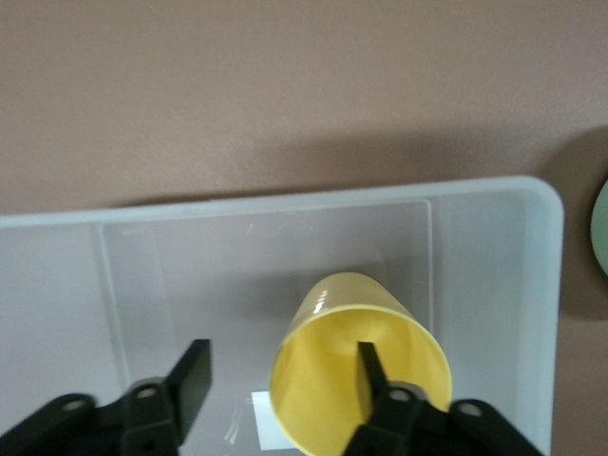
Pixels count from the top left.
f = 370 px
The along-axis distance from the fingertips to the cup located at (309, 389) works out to 2.6 centimeters.
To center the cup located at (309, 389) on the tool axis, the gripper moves 1.1 centimeters to the right and 2.3 centimeters down.
